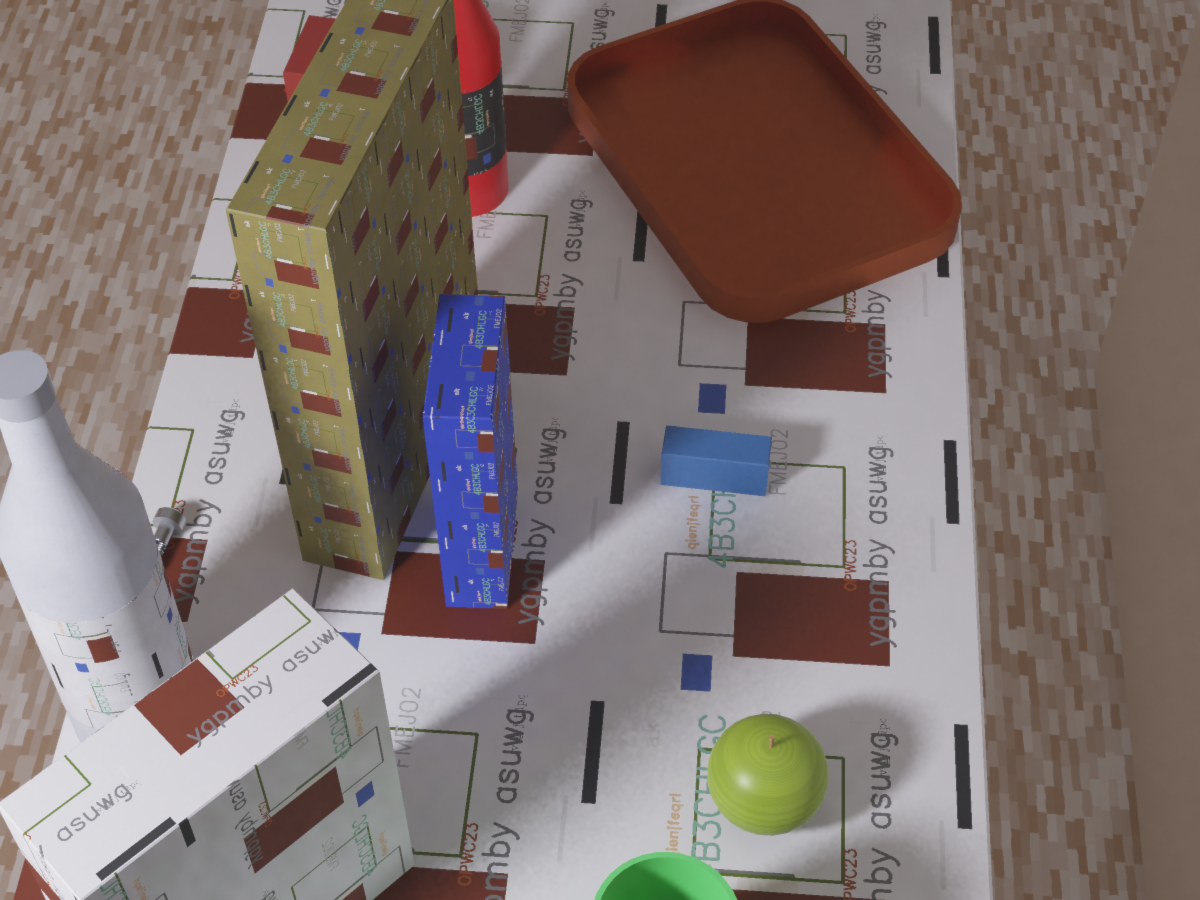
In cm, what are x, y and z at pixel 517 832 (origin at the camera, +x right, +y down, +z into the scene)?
(-4.6, 21.3, 109.7)

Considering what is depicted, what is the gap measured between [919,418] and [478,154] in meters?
0.352

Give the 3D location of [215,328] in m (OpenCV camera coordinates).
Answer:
(-0.261, -0.082, 1.332)

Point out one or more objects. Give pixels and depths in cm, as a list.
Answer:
- box [472, 449]: 106.8 cm
- bolt [167, 526]: 121.3 cm

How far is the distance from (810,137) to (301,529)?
19.82 inches

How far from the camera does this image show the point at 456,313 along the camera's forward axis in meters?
1.093

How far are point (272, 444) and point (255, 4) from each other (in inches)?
67.76

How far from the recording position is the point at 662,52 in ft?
4.919

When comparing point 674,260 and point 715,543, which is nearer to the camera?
point 715,543

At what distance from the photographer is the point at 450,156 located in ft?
3.747

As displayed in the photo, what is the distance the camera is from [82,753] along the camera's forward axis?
0.900 meters

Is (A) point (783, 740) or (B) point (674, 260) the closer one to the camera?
(A) point (783, 740)

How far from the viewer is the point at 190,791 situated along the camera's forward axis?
887 millimetres

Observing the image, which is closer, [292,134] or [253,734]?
[253,734]

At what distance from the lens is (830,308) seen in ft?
4.394

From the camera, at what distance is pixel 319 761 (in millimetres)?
936

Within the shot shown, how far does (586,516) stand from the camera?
1232mm

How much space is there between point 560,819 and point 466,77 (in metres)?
0.497
